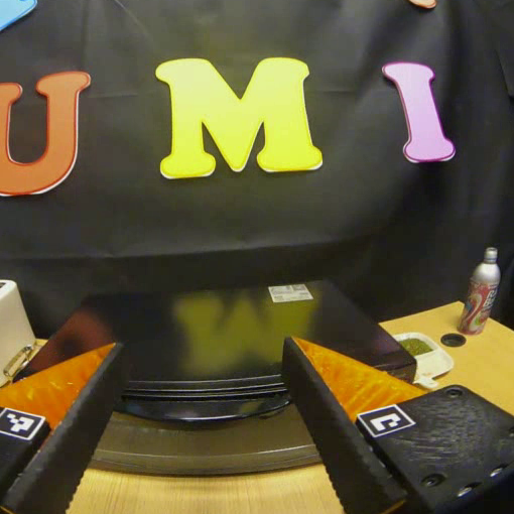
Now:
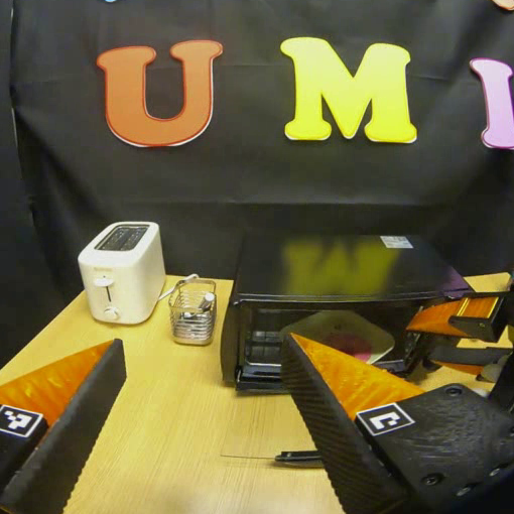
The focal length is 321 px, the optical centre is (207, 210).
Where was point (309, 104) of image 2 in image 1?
[188, 135]
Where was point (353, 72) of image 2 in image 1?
[240, 93]
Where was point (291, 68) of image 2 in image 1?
[167, 95]
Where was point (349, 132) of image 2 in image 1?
[237, 164]
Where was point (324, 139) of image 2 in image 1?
[208, 175]
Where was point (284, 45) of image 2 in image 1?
[160, 70]
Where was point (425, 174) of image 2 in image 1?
[339, 204]
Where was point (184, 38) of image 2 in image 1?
[52, 71]
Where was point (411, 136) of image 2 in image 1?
[315, 161]
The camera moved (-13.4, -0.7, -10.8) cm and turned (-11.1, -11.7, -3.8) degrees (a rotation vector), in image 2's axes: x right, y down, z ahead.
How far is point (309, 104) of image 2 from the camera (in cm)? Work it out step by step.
In image 1: (188, 135)
Lens distortion: too large to triangulate
Depth by eye: about 64.4 cm
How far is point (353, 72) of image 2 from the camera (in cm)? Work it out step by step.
In image 1: (240, 93)
Lens distortion: too large to triangulate
Depth by eye: about 61.5 cm
